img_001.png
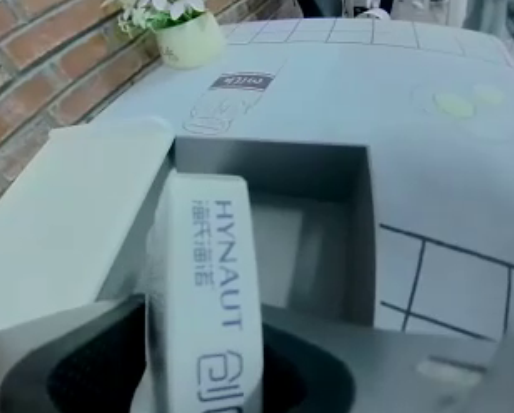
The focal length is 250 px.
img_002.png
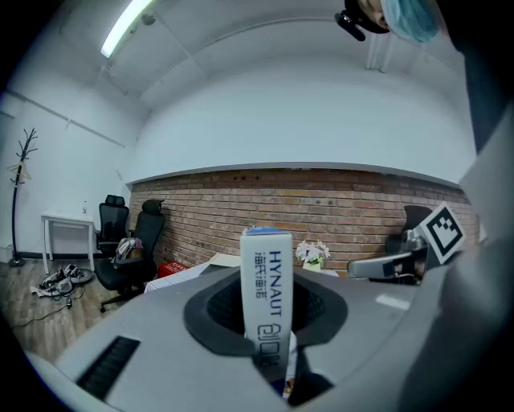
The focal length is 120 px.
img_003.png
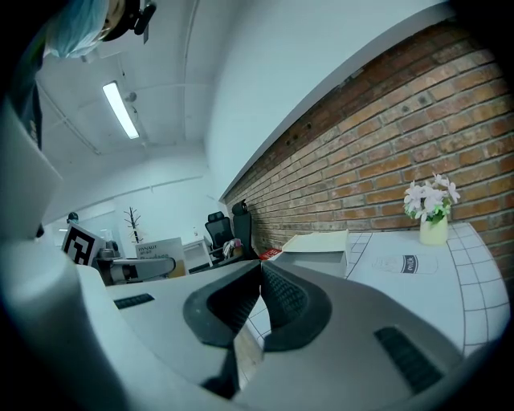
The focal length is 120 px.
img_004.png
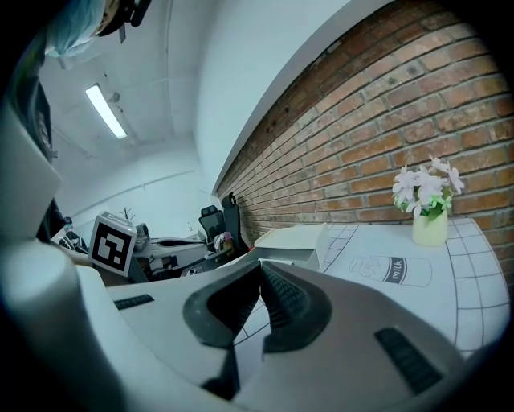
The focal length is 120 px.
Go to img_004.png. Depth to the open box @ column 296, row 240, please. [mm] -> Roughly 372 mm
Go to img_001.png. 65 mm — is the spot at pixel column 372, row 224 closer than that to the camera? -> No
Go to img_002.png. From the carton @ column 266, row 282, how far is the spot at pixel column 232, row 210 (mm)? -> Roughly 911 mm
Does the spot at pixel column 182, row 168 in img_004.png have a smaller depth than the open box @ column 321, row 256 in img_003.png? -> No
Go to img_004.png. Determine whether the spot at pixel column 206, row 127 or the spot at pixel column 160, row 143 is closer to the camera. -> The spot at pixel column 206, row 127
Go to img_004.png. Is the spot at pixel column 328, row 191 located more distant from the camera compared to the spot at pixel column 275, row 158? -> No
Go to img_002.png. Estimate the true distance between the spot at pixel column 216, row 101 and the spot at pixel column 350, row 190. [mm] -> Roughly 1539 mm
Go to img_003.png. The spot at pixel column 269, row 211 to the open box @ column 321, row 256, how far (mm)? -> Roughly 829 mm
